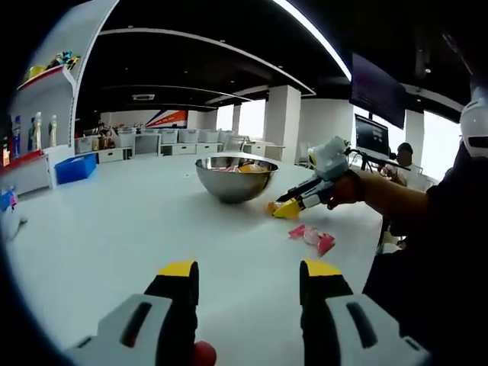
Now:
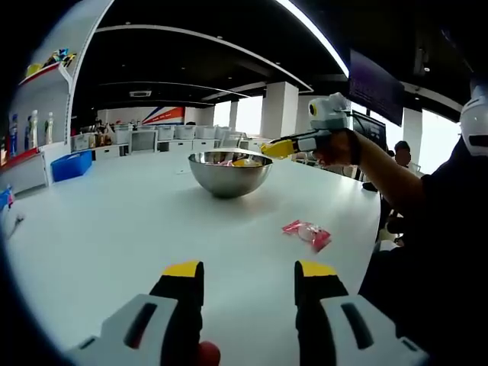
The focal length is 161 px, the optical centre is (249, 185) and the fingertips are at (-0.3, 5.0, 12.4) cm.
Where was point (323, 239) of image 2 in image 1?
[327, 242]
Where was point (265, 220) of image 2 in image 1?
[270, 225]
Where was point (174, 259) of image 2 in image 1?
[172, 260]
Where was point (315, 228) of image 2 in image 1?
[320, 232]
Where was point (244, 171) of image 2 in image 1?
[250, 176]
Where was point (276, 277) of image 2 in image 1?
[281, 280]
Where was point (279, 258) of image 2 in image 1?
[283, 263]
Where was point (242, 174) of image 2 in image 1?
[249, 180]
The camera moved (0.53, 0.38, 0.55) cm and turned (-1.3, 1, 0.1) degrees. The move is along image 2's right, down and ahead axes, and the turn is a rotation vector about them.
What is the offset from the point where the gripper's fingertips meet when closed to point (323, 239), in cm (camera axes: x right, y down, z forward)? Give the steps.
Same point in image 1: (327, 242)
Lens distortion: too large to triangulate
Depth by eye ≈ 22.5 cm
Right of the camera ≈ 11.6 cm
Down from the camera ≈ 8.4 cm
Offset = (right, down, depth) - fingertips = (11.6, 8.4, 22.5) - (-0.3, 5.0, 12.4) = (11.9, 3.4, 10.1) cm
Would the fingertips close on that exact spot? no
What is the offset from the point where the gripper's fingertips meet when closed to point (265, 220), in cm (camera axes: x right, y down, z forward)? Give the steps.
Same point in image 1: (270, 225)
Lens distortion: small
Corrected for the turn = (270, 225) rotated by (1.3, -1, -0.1) degrees = (267, 221)
Parallax in x = 267 - 265 = 2 px, too small to triangulate
Depth by eye ≈ 29.4 cm
Right of the camera ≈ 3.1 cm
Down from the camera ≈ 6.5 cm
Offset = (right, down, depth) - fingertips = (3.1, 6.5, 29.4) - (-0.3, 5.0, 12.4) = (3.4, 1.5, 17.0) cm
Would the fingertips close on that exact spot? no
